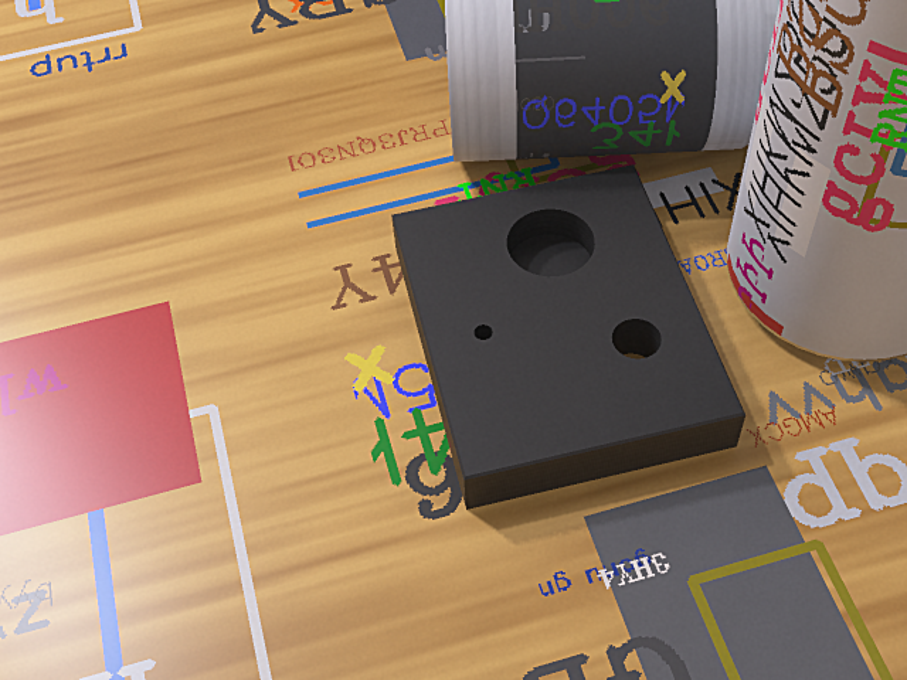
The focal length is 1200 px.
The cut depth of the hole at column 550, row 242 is 0.9 centimetres.
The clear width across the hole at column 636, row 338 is 1.0 centimetres.
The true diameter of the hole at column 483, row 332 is 0.4 centimetres.
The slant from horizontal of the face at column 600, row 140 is 75°.
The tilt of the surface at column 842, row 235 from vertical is 0°.
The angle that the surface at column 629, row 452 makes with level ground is 90°.
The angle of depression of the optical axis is 54°.
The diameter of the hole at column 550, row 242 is 2.0 centimetres.
